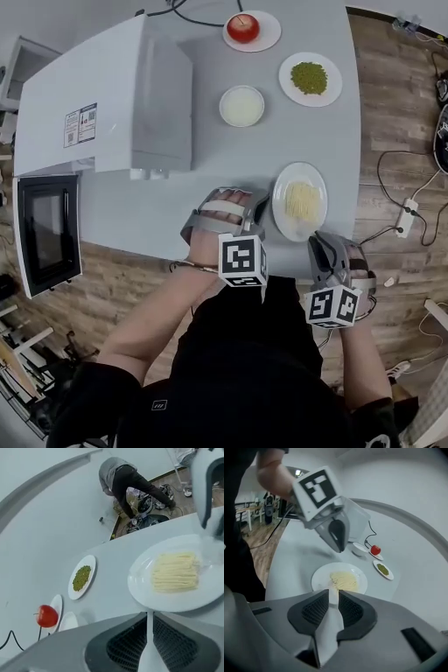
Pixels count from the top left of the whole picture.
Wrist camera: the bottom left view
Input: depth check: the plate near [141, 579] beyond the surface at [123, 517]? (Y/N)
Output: N
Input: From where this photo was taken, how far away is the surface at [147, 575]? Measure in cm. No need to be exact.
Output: 19 cm
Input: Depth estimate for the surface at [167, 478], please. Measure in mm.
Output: 1953 mm
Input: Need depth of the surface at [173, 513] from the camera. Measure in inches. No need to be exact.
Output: 50 in
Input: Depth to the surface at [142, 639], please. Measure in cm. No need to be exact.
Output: 10 cm
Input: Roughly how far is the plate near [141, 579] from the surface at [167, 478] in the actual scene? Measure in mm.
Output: 2913 mm
